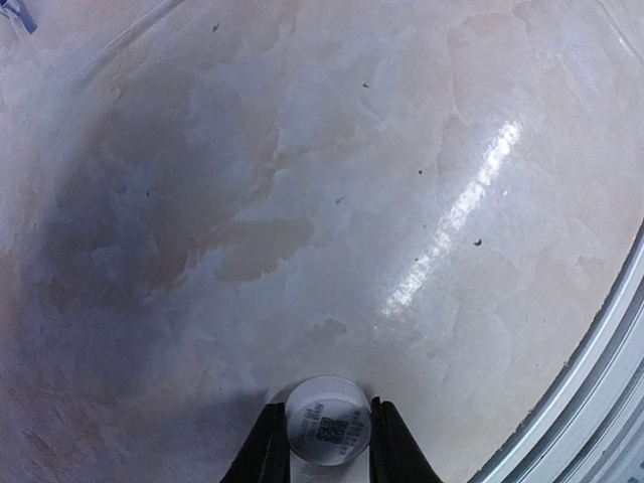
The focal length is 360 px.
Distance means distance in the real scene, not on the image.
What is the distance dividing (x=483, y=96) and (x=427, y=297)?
63 millimetres

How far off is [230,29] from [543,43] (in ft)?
0.339

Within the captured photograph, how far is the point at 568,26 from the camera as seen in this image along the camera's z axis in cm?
9.2

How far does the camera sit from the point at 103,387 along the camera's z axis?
0.097m

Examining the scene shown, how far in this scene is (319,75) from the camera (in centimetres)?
9.2

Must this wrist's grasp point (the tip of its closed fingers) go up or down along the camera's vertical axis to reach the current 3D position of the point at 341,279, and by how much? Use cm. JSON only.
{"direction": "up", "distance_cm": 4.1}

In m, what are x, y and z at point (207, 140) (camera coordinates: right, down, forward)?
(-0.032, -0.028, 0.093)

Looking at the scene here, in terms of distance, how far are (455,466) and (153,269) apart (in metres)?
0.120

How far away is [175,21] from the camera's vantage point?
0.089m

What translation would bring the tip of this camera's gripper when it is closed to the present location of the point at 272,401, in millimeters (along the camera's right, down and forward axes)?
(-17, -3, 4)

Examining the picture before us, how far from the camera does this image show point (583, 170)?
0.096 m

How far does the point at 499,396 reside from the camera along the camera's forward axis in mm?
101

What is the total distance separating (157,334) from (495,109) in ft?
0.402

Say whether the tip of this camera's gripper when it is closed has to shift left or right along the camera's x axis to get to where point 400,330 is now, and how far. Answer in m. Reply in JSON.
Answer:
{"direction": "right", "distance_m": 0.021}

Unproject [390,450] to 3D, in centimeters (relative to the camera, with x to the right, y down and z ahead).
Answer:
(1.4, 4.4, 6.6)

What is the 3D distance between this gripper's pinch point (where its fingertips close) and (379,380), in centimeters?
1.9

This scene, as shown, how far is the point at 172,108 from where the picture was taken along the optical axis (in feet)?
0.300

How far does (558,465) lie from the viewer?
0.104 metres

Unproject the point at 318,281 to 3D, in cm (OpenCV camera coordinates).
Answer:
(-0.1, 1.1, 9.6)

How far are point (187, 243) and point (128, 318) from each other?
0.104 feet

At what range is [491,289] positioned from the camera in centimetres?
9.8

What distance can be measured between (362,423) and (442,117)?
8.6 centimetres
